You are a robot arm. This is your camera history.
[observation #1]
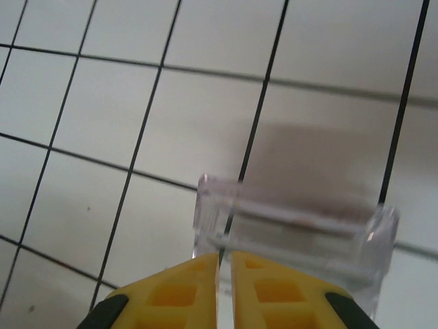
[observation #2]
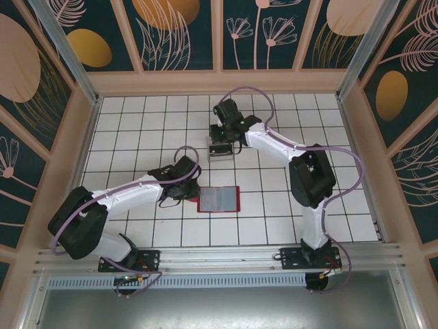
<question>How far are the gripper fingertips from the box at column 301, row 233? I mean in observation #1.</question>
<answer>11.8 centimetres</answer>
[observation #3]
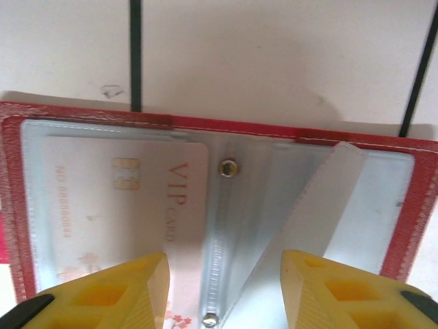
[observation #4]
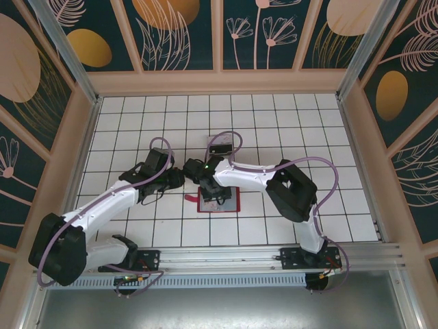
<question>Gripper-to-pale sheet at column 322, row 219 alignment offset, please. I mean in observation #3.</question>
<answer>right by 3.2 centimetres / up by 1.8 centimetres</answer>
